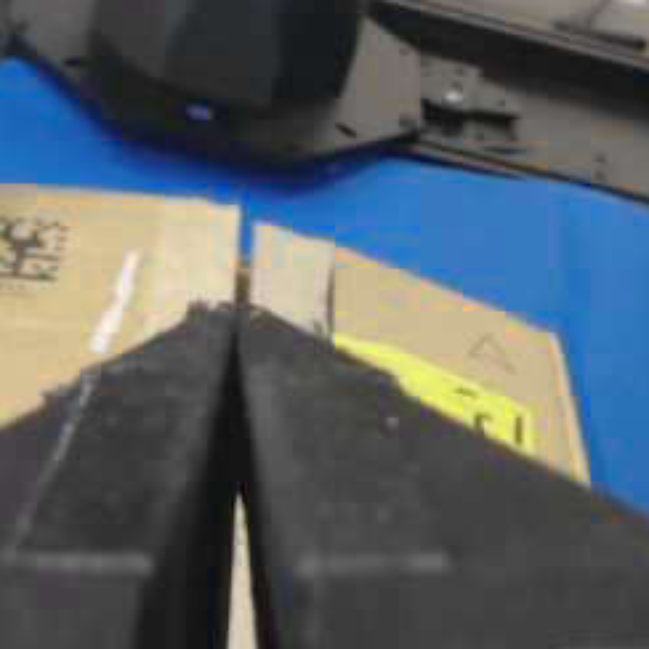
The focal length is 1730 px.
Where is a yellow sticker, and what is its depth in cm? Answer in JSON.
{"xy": [512, 416], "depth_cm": 48.6}
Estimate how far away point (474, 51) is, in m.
0.99
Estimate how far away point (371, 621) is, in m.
0.09
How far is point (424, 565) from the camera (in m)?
0.09
